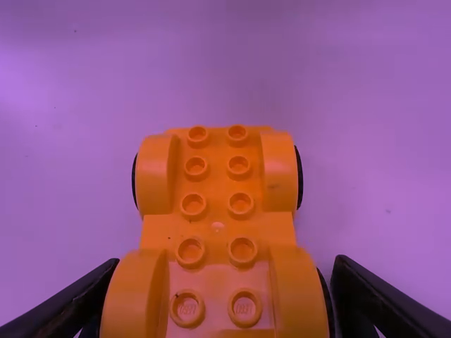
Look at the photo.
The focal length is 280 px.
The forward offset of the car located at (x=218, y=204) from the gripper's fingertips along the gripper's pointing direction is 0.9cm.
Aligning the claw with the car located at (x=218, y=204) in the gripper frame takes 0.4cm left and 2.2cm up.
